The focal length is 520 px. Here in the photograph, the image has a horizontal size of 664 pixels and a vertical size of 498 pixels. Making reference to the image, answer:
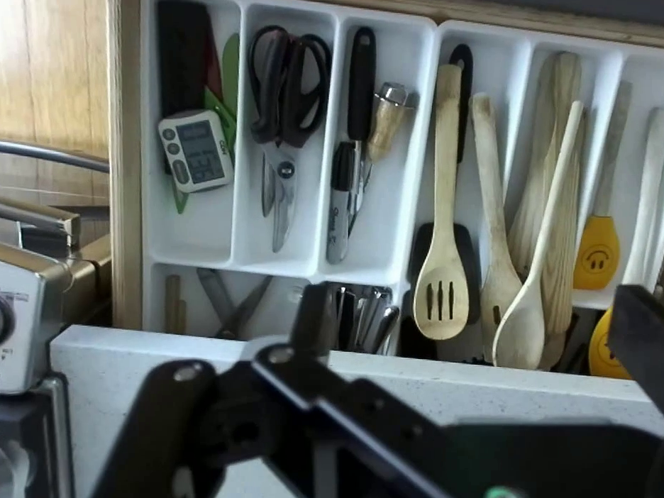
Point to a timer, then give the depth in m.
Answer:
(195,151), 0.564 m

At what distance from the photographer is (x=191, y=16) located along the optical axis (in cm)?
53.0

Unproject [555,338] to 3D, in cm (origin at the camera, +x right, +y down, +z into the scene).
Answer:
(25.2, 10.1, 57.0)

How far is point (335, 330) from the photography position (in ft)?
2.005

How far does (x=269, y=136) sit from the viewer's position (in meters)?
0.538

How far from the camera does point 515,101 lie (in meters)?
0.528

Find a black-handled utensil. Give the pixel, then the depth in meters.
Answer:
[362,86], 0.527 meters

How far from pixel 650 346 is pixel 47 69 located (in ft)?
2.995

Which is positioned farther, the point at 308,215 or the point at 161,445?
the point at 308,215

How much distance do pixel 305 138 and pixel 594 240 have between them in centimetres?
34.7

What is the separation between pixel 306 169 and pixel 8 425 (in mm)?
367

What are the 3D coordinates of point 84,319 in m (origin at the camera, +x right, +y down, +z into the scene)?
(-0.248, 0.071, 0.542)

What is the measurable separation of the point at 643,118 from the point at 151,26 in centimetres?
51.8

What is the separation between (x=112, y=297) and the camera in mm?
564

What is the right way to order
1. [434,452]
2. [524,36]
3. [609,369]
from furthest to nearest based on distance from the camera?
[609,369]
[524,36]
[434,452]

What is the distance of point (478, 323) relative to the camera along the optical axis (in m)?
0.586

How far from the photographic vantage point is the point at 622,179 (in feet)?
1.845

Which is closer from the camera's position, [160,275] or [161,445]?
[161,445]

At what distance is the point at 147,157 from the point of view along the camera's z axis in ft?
1.812
